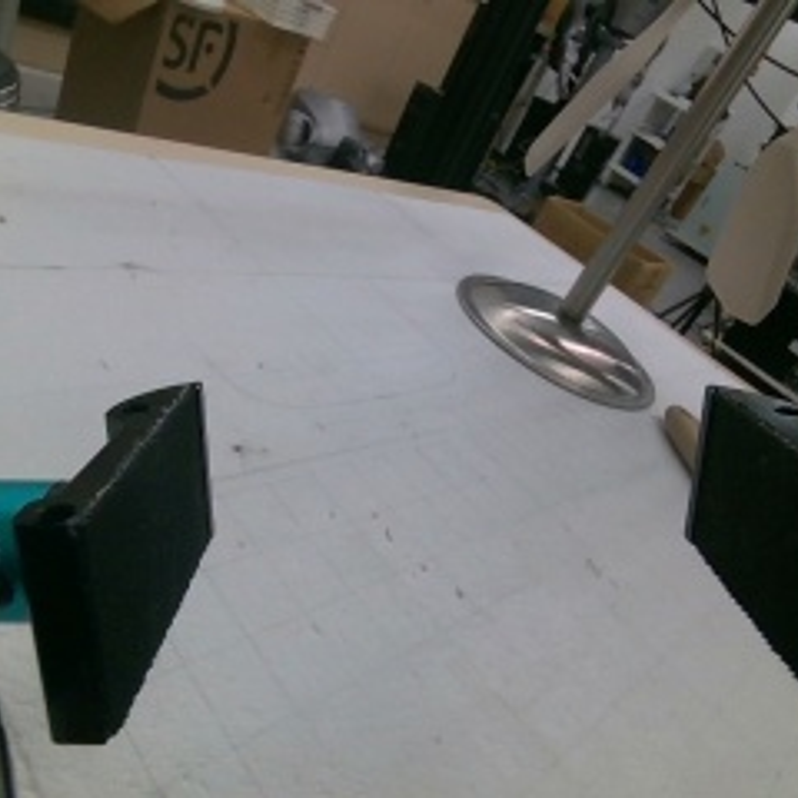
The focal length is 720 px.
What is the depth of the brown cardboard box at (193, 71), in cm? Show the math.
True span ≈ 55.6 cm
Edge pixels: (71, 50), (291, 89)
Apparent span = √((291 − 71)² + (89 − 50)²) = 223 px
Distance from the camera = focal length × true span ÷ apparent span = 720 × 55.6 ÷ 223 = 179.5 cm
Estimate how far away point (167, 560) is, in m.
0.084
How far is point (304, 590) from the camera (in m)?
0.213
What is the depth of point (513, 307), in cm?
47.1
